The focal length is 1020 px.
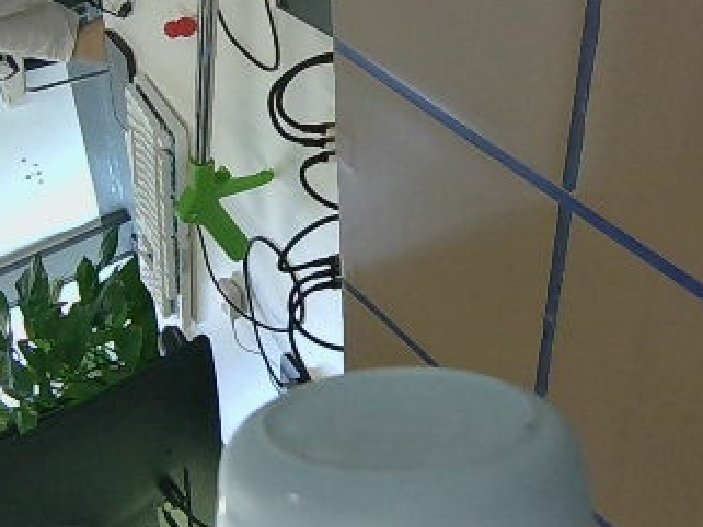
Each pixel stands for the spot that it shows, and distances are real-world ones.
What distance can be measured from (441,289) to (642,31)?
1.025 ft

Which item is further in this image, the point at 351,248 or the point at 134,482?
the point at 134,482

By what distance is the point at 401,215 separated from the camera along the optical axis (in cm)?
77.1

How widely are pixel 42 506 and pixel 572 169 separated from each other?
719 millimetres

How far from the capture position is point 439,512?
139mm

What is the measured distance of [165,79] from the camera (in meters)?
1.265

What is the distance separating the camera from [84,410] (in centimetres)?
102.5

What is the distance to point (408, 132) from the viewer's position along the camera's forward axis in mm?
715

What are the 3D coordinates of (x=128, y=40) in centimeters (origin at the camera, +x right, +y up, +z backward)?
(-29.5, 29.4, -132.1)

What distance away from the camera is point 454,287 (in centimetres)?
75.4

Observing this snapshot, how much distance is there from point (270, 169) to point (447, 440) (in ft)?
3.147

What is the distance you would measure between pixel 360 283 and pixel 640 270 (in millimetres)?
342

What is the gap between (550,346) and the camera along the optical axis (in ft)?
2.246

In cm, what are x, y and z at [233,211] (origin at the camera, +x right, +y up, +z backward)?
(-14.6, 6.5, -125.3)

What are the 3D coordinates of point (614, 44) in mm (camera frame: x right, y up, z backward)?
(134, 112, -517)

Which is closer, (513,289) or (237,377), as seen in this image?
(513,289)

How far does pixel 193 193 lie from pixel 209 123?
0.088 meters

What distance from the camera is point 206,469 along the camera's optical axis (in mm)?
1216

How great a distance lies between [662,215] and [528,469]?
0.424m

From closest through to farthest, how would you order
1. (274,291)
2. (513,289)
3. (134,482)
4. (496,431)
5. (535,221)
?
(496,431) < (535,221) < (513,289) < (134,482) < (274,291)

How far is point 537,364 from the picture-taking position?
70.6cm

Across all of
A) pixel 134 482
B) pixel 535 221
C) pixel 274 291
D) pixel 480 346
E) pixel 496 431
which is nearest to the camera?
pixel 496 431

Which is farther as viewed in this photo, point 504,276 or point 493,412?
point 504,276
